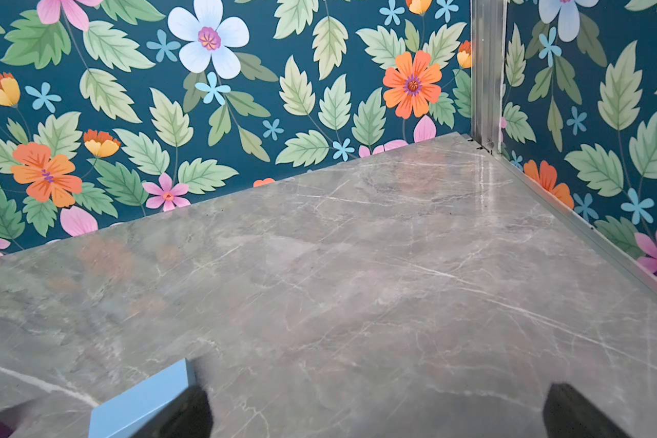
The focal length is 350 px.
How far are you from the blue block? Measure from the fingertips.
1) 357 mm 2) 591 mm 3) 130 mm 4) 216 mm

4

